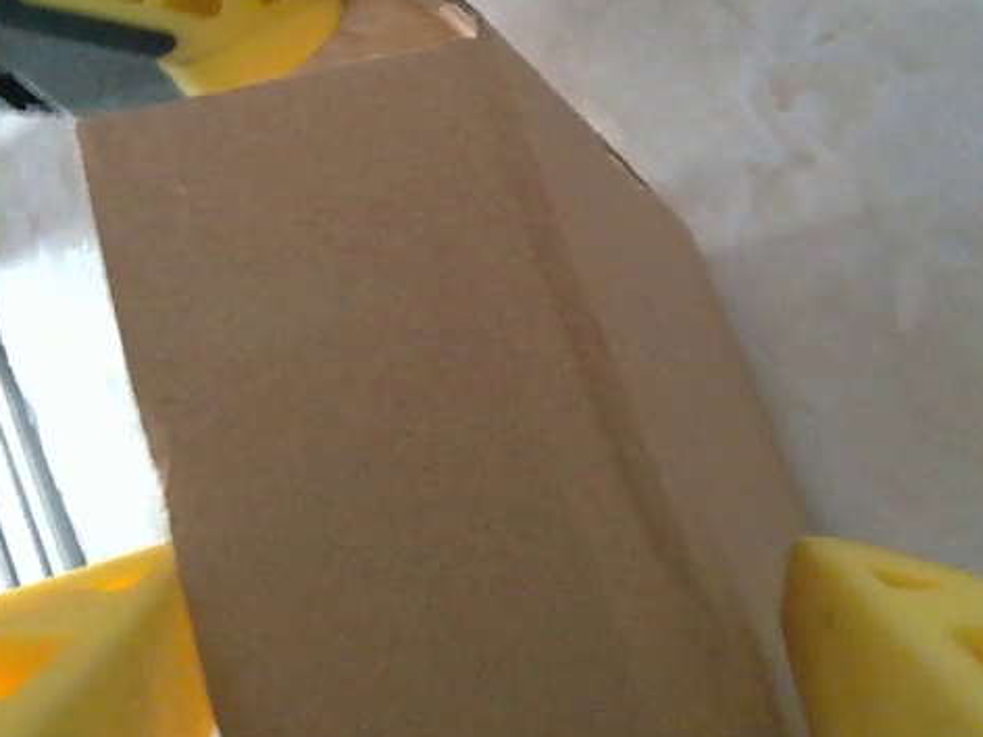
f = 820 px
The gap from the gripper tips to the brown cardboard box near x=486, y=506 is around 0.8 inches.
